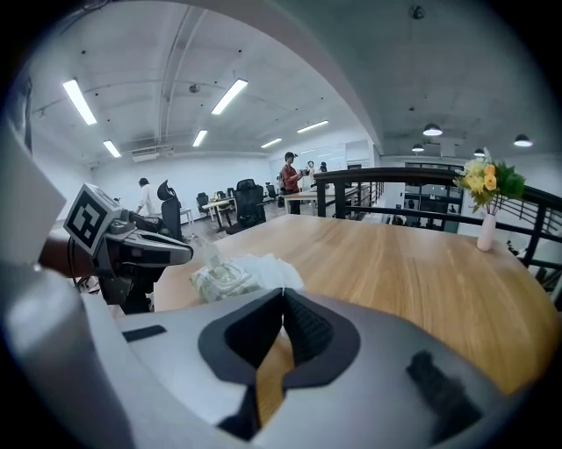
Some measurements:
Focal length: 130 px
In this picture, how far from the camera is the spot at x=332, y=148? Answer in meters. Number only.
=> 4.49
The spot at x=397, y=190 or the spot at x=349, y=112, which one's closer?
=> spot at x=349, y=112
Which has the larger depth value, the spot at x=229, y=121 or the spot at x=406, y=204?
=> spot at x=406, y=204
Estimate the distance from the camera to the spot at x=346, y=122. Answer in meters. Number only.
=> 3.71
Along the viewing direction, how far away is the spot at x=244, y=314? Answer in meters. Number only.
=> 0.06
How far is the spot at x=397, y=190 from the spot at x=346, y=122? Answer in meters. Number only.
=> 3.76
